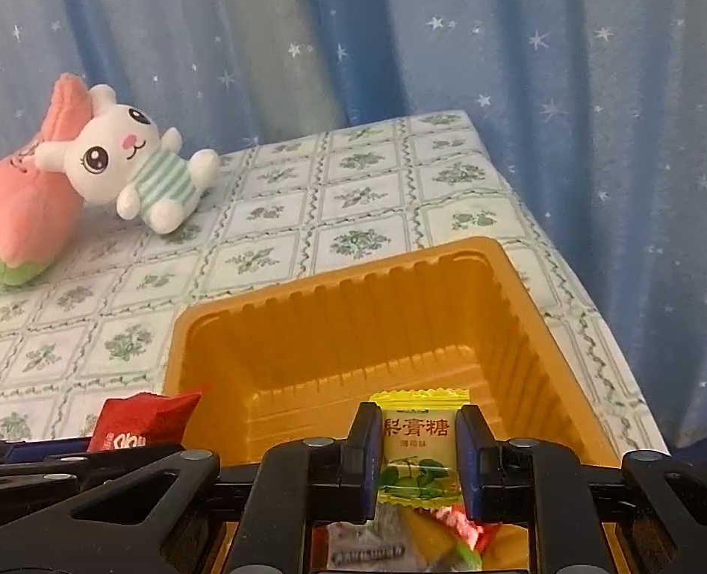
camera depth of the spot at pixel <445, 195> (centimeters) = 51.1
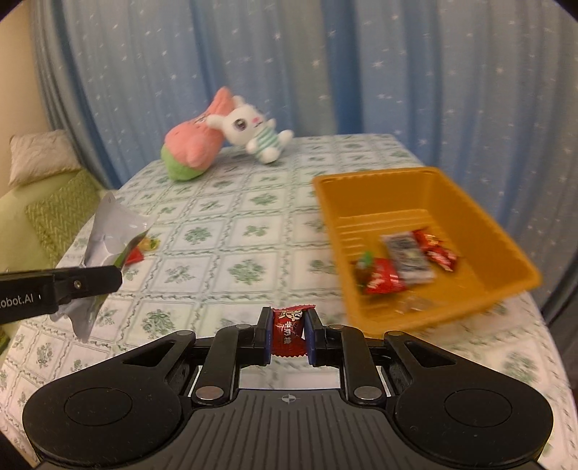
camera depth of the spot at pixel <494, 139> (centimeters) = 58.7
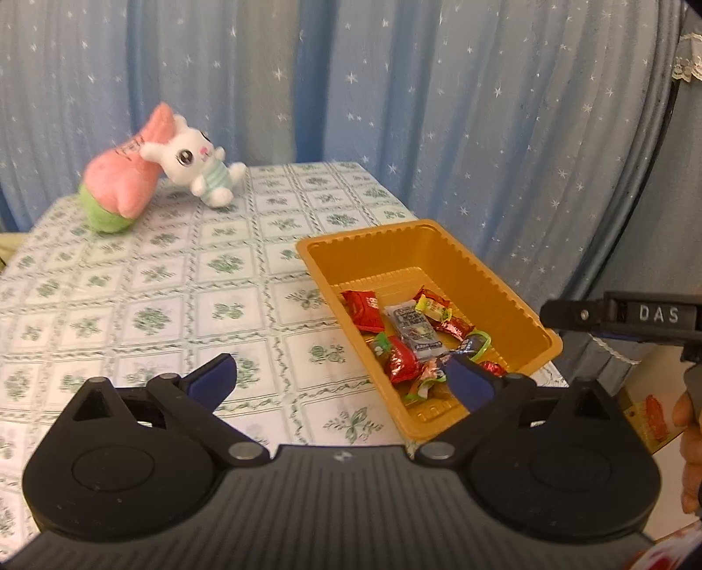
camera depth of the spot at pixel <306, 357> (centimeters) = 33.4
